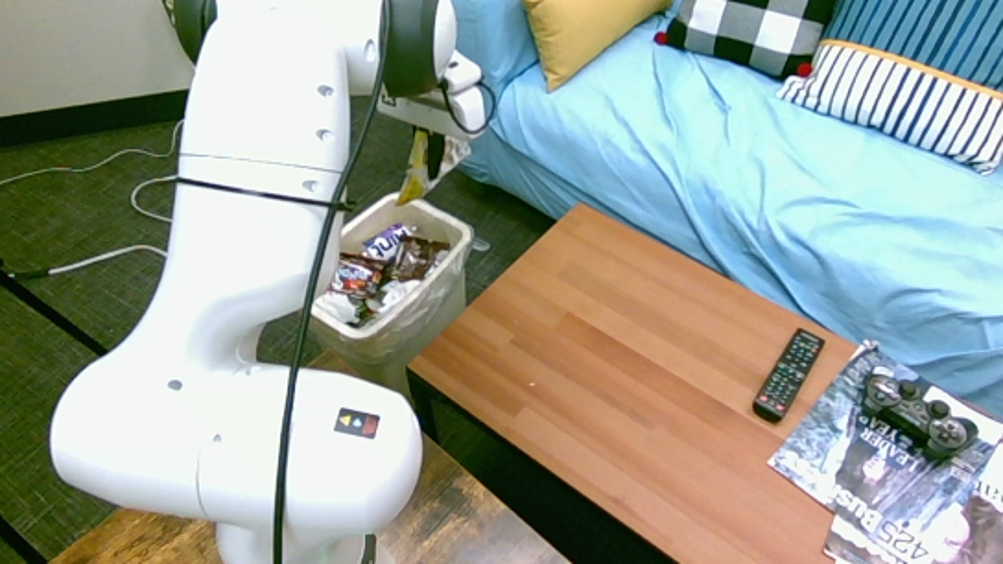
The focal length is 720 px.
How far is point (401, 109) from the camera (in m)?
1.133
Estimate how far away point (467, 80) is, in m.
1.048
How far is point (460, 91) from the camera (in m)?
1.041
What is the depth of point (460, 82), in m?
1.038
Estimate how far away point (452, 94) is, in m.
1.034
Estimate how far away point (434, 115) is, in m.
1.092
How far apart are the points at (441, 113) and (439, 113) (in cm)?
0.4
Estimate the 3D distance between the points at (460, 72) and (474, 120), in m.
0.073
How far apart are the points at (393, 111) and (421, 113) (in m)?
0.063
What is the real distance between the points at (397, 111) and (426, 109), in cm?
6.8
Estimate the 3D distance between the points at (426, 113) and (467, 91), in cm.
7.9
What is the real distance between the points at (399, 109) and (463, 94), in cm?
13.5
